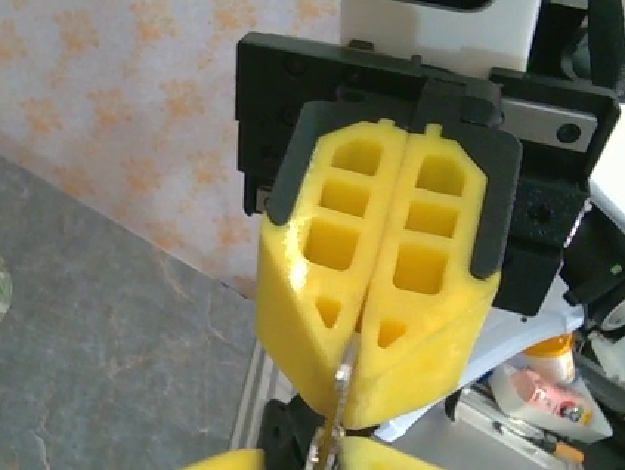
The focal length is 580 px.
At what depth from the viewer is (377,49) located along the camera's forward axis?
0.17 metres

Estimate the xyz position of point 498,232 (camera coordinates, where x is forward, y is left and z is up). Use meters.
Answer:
(0.122, -0.039, 0.000)

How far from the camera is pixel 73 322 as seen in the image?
56.9 cm

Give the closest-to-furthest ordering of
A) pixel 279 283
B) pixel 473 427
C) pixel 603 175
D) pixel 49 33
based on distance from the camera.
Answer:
pixel 279 283
pixel 603 175
pixel 49 33
pixel 473 427

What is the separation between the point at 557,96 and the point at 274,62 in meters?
0.08

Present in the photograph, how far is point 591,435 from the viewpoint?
1.00 metres

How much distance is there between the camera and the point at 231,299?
74.4 cm

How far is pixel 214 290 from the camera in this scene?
2.431ft

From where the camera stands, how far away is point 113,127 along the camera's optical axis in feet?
2.43

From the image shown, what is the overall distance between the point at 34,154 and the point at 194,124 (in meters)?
0.23

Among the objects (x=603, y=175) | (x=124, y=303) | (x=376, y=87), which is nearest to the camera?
(x=376, y=87)

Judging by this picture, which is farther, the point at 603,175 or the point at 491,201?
the point at 603,175

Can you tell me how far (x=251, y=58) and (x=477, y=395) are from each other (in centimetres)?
87.4

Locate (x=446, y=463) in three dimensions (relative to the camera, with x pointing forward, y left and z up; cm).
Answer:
(75.4, -17.6, -29.9)

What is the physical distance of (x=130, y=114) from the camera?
28.78 inches

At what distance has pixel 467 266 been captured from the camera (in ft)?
0.39

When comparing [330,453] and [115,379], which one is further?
[115,379]

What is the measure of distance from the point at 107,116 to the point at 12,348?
1.108ft

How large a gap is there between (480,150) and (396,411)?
61 millimetres

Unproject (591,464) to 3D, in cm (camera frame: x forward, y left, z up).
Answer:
(278.2, -134.4, -110.8)

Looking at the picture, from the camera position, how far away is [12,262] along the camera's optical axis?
580 millimetres

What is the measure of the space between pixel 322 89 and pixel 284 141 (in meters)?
0.02
